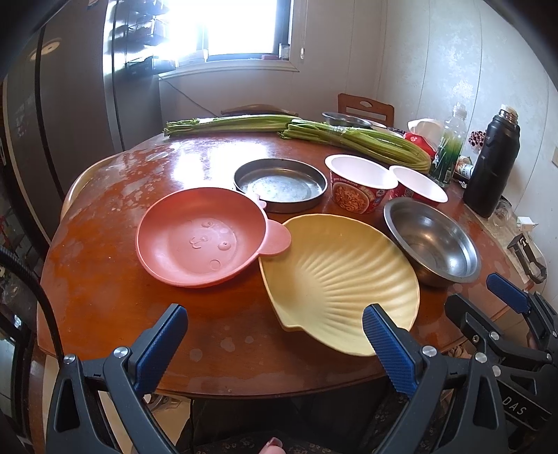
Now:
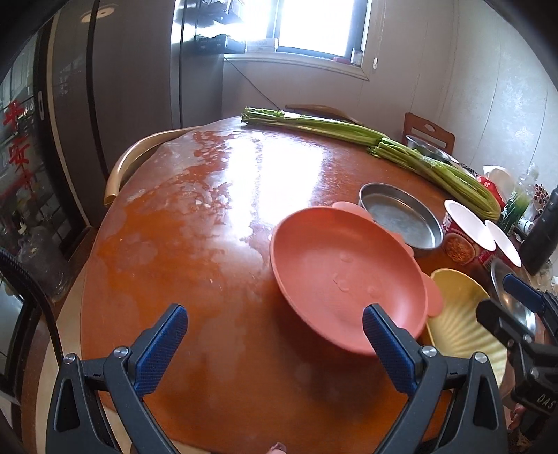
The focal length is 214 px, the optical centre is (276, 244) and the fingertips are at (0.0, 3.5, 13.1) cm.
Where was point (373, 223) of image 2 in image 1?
[231, 190]
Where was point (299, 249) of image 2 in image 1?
[163, 227]
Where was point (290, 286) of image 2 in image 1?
[148, 258]
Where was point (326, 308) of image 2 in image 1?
[178, 265]
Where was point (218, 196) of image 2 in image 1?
[127, 201]
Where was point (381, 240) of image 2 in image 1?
[235, 201]
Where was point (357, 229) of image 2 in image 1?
[214, 198]
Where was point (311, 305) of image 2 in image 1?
[165, 266]
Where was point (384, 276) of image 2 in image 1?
[237, 231]
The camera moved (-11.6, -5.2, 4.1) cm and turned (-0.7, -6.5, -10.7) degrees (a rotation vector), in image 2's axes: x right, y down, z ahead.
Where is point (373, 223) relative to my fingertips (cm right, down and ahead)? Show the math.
Same point in image 1: (231, 190)
Lens distortion: too large to triangulate
Depth by eye: about 20.8 cm
Right of the camera: about 10.1 cm
Down from the camera: about -2.2 cm
From the fingertips = (right, down, depth) - fingertips = (10.1, -2.2, 20.8) - (0.0, 3.5, 13.1) = (10.1, -5.7, 7.7) cm
Would closing now pinch that exact spot? no
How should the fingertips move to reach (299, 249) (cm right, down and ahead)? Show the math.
Same point in image 1: (163, 227)
Lens distortion: too large to triangulate
Depth by eye: about 19.6 cm
Right of the camera = (x - centre x) * depth / focal length = (299 - 276) * 19.6 / 214 = 2.1 cm
Down from the camera = (y - centre y) * depth / focal length = (249 - 244) * 19.6 / 214 = 0.5 cm
From the fingertips = (right, down, depth) - fingertips = (2.1, 0.5, 19.6) - (0.0, 3.5, 13.1) = (2.1, -3.0, 6.5) cm
Would closing now pinch that exact spot? no
